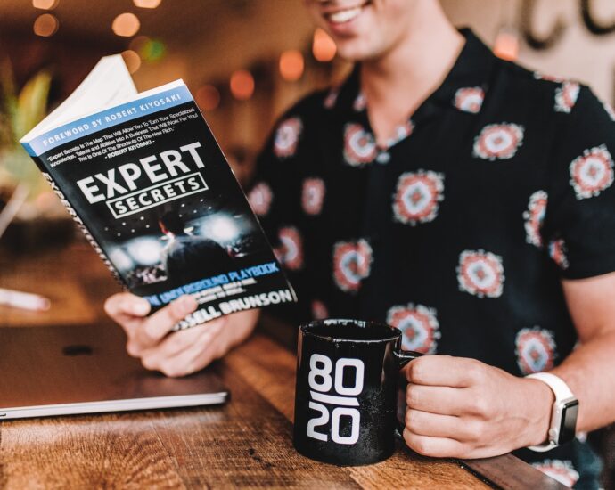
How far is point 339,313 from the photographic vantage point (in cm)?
120

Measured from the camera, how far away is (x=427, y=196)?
1.05 metres

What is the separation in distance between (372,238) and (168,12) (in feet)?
17.5

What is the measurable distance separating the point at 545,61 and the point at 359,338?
82.6 inches

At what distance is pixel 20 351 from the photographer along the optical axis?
0.87 m

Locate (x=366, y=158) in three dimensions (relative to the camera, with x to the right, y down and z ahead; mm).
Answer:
(113, -165, 1135)

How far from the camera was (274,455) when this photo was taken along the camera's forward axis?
578 mm

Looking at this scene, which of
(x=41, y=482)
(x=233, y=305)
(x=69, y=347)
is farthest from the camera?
(x=69, y=347)

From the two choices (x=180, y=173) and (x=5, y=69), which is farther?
(x=5, y=69)

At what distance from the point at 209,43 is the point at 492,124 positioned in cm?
666

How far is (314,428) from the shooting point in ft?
1.83

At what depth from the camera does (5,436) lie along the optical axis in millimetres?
603

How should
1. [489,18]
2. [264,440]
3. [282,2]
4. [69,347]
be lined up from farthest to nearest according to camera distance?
1. [282,2]
2. [489,18]
3. [69,347]
4. [264,440]

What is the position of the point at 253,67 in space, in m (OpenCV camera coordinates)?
(-0.54, -1.79, 6.00)

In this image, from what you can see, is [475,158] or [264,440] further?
[475,158]

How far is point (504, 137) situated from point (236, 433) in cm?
67

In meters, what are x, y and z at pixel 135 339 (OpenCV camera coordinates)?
(-0.24, 0.13, 0.82)

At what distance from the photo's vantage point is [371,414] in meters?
0.54

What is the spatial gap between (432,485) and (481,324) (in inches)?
19.9

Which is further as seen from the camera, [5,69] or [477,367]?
[5,69]

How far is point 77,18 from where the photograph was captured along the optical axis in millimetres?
6156

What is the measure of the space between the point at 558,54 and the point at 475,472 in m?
2.06

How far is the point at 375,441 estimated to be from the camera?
0.56 m
